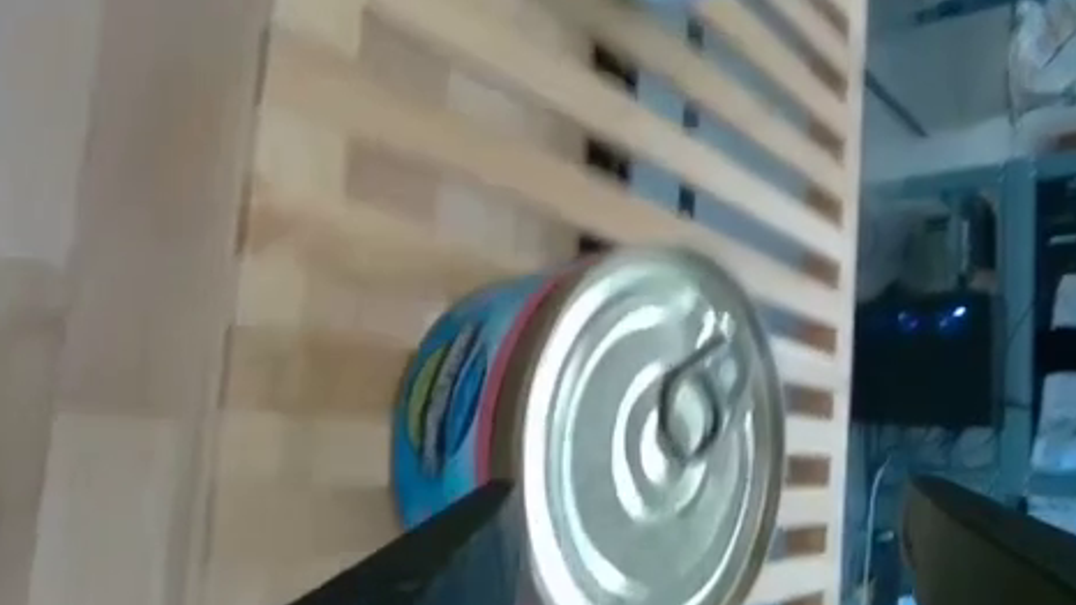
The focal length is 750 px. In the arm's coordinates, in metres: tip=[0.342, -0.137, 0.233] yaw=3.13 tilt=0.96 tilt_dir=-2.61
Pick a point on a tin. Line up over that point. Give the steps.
Tin: at (592, 391)
Going straight down, the gripper lands at: (551, 507)
Error right in the picture ≈ 0.010 m
Error up in the picture ≈ 0.021 m
Picture right, in the arm's axes = (cos(yaw), sin(yaw)) = (cos(3.13), sin(3.13)) = (-1.000, 0.012)
Picture up, in the arm's axes = (-sin(yaw), cos(yaw)) = (-0.012, -1.000)
Move = error right × picture right + error up × picture up = 0.010 × (-1.000, 0.012) + 0.021 × (-0.012, -1.000) = (-0.010, -0.021) m
New position = tip + move = (0.342, -0.137) + (-0.010, -0.021) = (0.332, -0.158) m
Length of the move = √((-0.010)² + (-0.021)²) = 0.023 m
Already lined up (within 0.02 m)? 0.023 ≥ 0.02, so no
